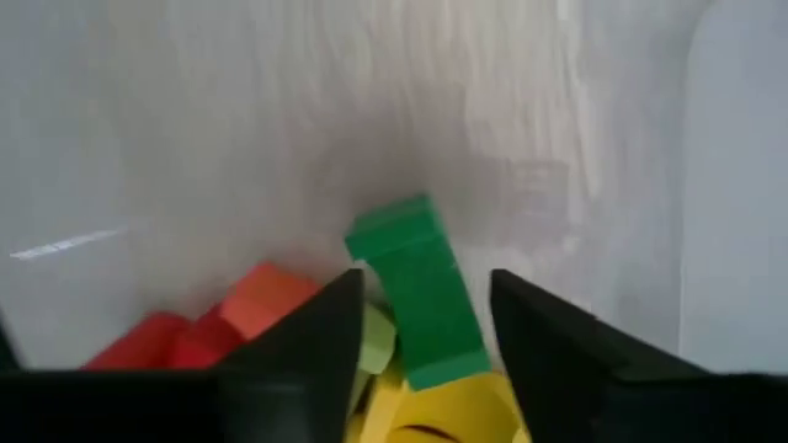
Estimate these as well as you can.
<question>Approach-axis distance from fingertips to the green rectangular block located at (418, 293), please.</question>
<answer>1.7 cm forward.</answer>
